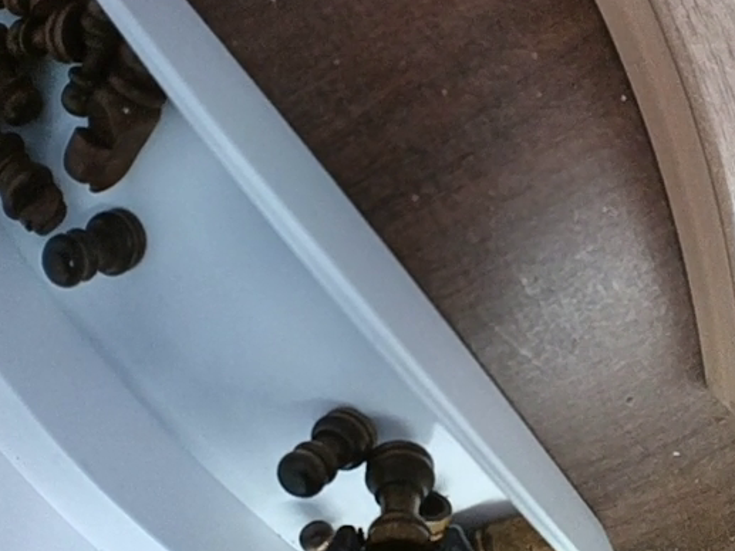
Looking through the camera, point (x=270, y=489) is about 12.7 centimeters away.
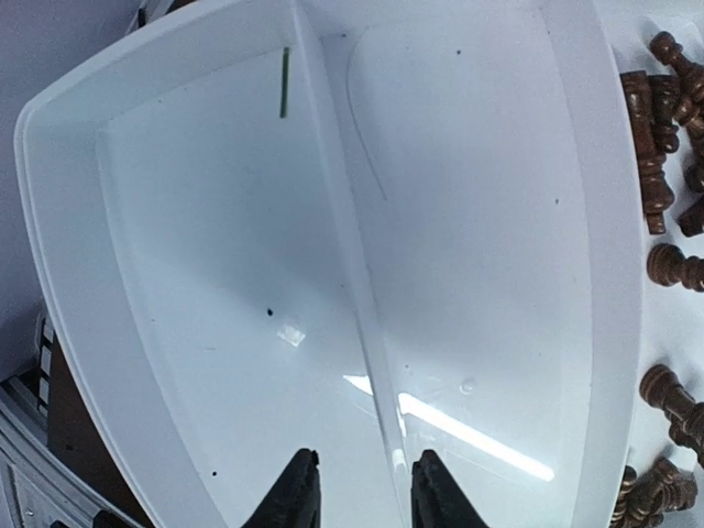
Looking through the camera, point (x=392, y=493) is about 14.1 centimeters away.
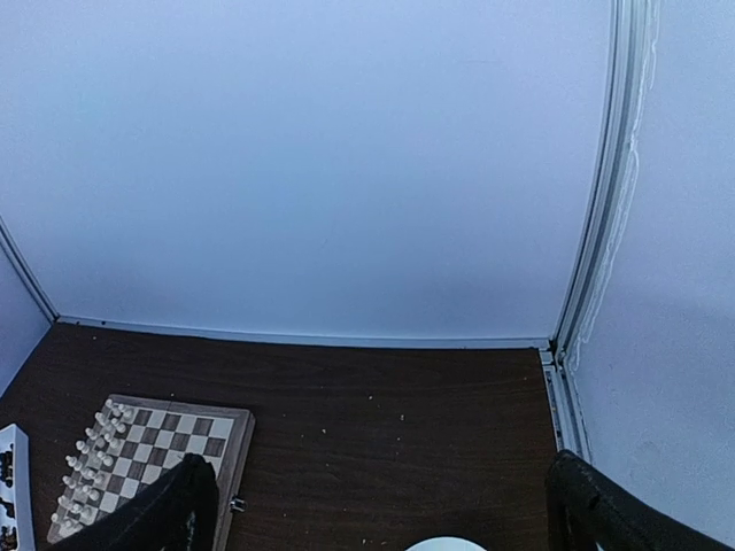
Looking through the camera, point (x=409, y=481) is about 45.0 centimeters away.
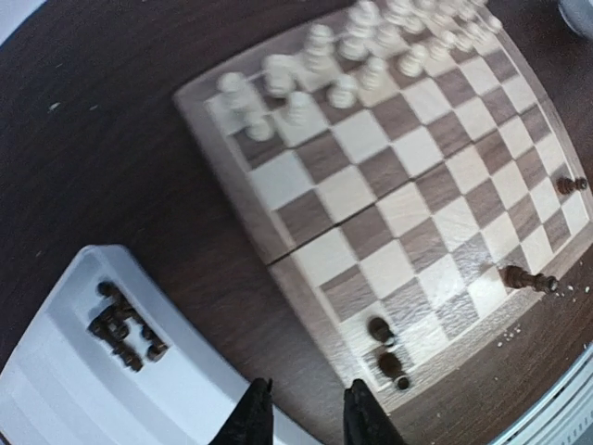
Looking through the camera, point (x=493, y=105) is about 20.6 centimeters away.
